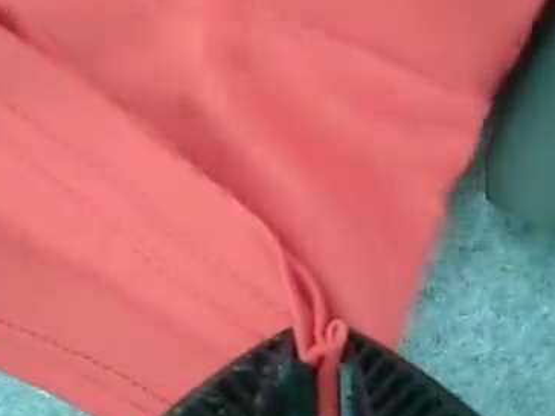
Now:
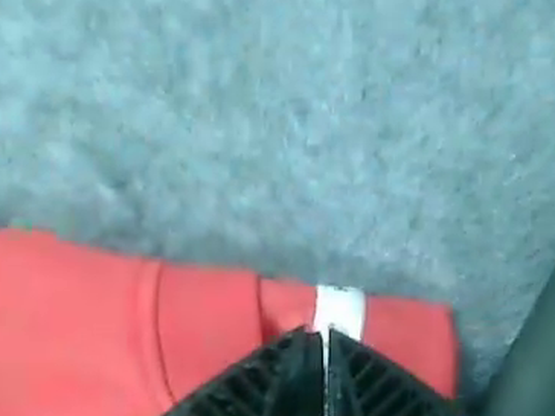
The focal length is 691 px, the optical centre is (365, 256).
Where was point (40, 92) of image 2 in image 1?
out of view
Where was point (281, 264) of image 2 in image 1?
out of view
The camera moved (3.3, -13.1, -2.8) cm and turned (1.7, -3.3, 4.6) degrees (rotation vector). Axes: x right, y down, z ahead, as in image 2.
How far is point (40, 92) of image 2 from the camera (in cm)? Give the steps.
Match in image 1: out of view, so can't triangulate
Depth by eye ~ 13.9 cm
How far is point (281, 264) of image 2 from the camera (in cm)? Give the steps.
Match in image 1: out of view, so can't triangulate
Depth by eye ~ 15.2 cm
